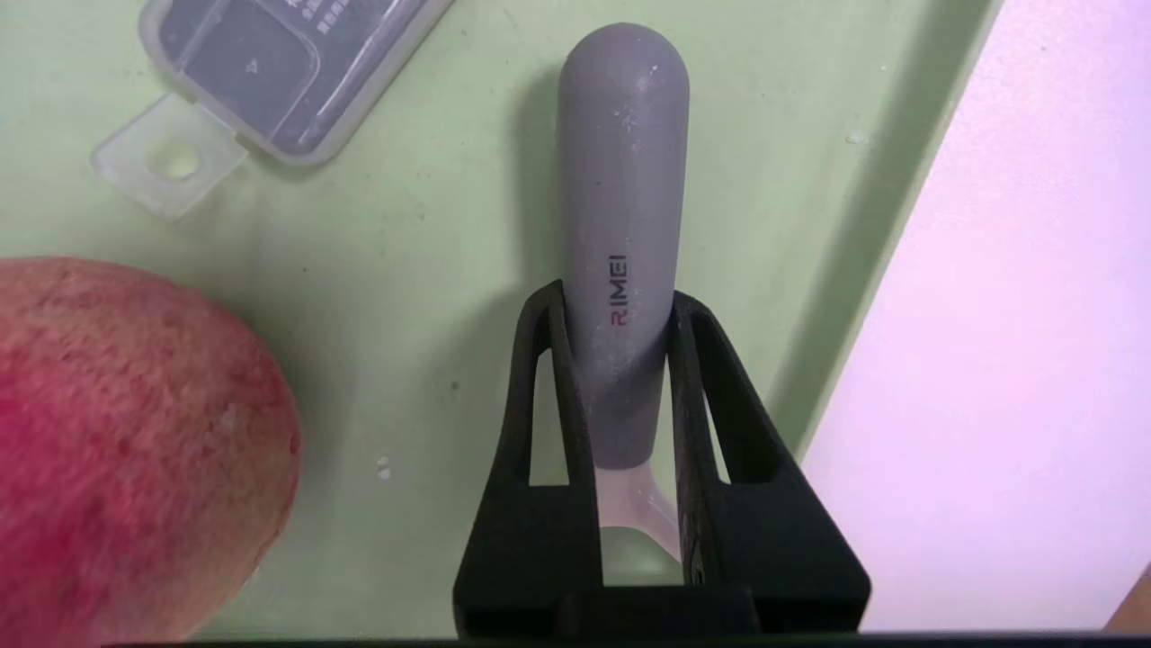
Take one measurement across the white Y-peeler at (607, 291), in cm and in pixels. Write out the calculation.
Real size ~ 2.5 cm
Opposite edges: (563, 291), (674, 293)
Apparent size = sqrt((674 - 563)**2 + (293 - 291)**2) = 111 px
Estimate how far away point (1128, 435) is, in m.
0.164
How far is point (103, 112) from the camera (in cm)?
11.6
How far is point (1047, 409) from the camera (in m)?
0.159
